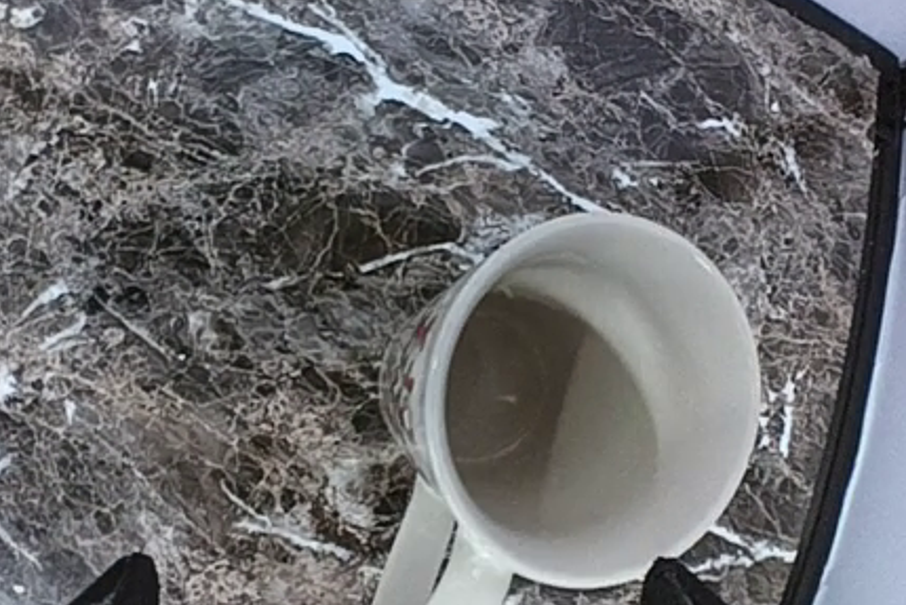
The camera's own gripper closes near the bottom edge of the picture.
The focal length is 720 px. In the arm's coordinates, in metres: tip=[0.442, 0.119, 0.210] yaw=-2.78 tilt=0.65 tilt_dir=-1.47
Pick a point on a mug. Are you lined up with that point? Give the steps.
Mug: pixel (569, 397)
Spot straight below the gripper: (309, 448)
Offset right in the image ≈ 0.103 m
Offset up in the image ≈ 0.020 m
Image right, in the arm's axes = (cos(yaw), sin(yaw)) = (cos(-2.78), sin(-2.78)) = (-0.935, -0.354)
Image up, in the arm's axes = (-sin(yaw), cos(yaw)) = (0.354, -0.935)
Move = offset right * image right + offset up * image up = 0.103 * (-0.935, -0.354) + 0.020 * (0.354, -0.935) = (-0.089, -0.055) m
New position = tip + move = (0.442, 0.119) + (-0.089, -0.055) = (0.353, 0.064) m
Length of the move = sqrt((-0.089)^2 + (-0.055)^2) = 0.105 m
Lined up (within 0.02 m)? 0.105 >= 0.02, so no
